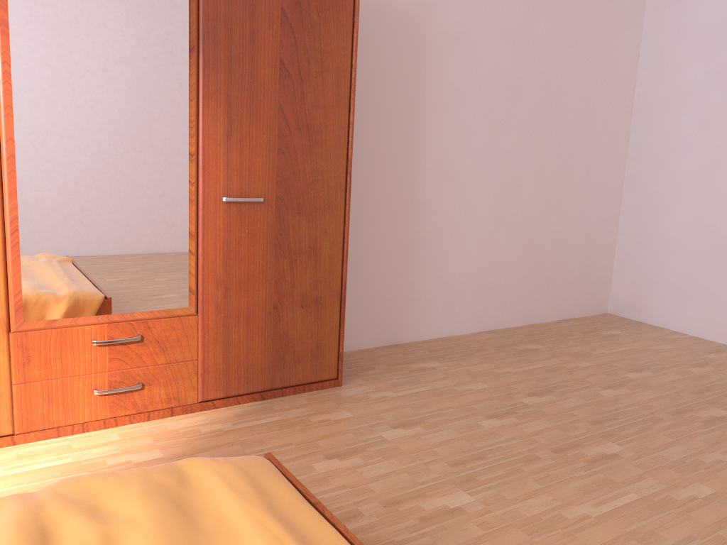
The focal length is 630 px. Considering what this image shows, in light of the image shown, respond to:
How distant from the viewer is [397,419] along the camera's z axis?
2.71 m

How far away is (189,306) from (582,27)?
3.23m

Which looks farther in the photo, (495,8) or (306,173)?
(495,8)

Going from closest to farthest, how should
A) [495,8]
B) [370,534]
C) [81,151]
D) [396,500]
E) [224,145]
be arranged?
1. [370,534]
2. [396,500]
3. [81,151]
4. [224,145]
5. [495,8]

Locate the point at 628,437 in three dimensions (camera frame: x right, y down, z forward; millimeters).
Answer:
(1115, 694, 2647)

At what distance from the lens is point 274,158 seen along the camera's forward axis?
8.73 feet

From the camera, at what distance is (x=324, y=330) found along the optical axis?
2953mm

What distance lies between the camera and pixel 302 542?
1.28 meters

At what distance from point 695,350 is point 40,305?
3712 millimetres

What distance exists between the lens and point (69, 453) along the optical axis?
227cm

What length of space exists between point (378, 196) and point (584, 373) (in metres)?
1.49

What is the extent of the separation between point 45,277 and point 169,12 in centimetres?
107

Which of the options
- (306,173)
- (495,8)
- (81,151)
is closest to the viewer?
(81,151)

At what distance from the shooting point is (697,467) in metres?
2.41

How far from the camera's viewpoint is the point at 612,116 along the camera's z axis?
4.52 m

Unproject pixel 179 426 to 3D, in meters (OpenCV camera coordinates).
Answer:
(-0.74, 0.62, 2.53)

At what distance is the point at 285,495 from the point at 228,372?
1313 mm

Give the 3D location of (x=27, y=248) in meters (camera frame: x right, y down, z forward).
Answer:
(-1.18, -0.08, 2.21)

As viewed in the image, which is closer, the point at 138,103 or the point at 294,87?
the point at 138,103

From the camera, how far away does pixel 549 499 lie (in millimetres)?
2119

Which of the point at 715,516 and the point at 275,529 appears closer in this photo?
the point at 275,529

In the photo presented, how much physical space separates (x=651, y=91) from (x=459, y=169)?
1757 mm

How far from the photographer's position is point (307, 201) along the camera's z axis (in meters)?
2.78
